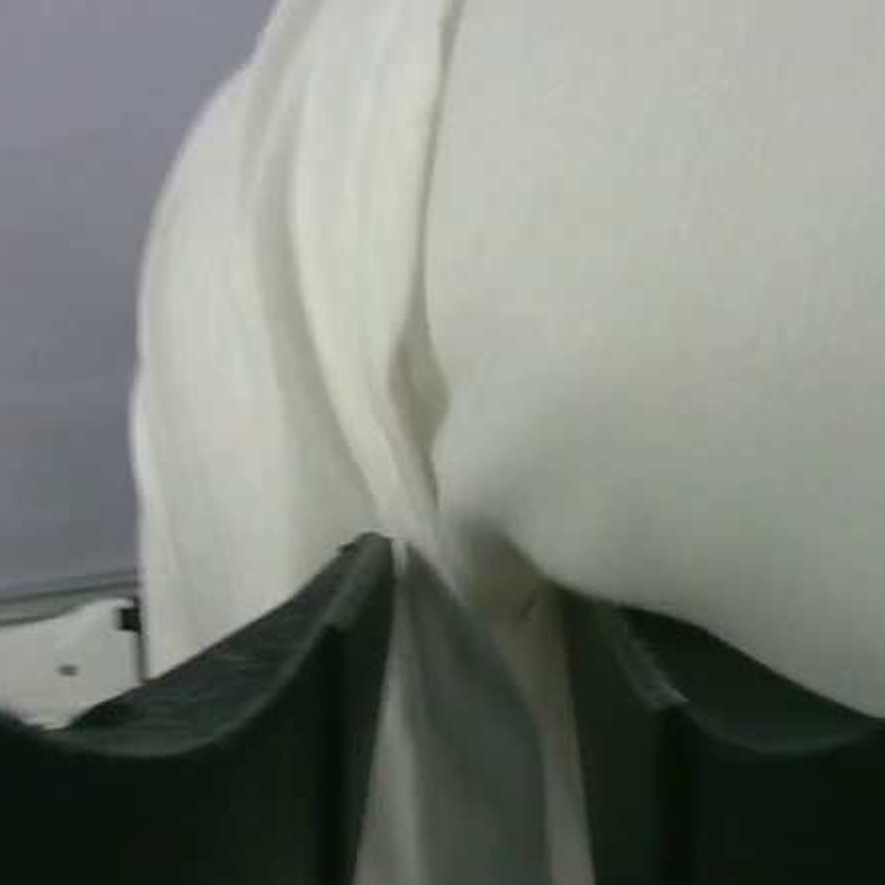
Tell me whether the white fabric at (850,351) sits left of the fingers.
No

